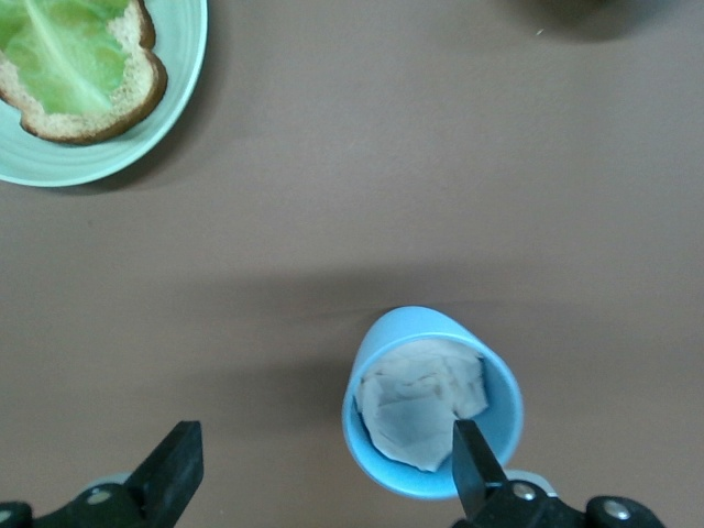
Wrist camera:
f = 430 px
Prompt: Would lining up on the green plate at 35,162 mean heading right?
a. Yes b. No
Response: b

Prompt: Going 26 cm along the direction the fingers point: short of the green plate at 35,162 still?
a. Yes b. No
Response: b

Prompt: Per the end effector's camera, does it need to go up or down to point at the green plate at 35,162?
a. up b. down
Response: a

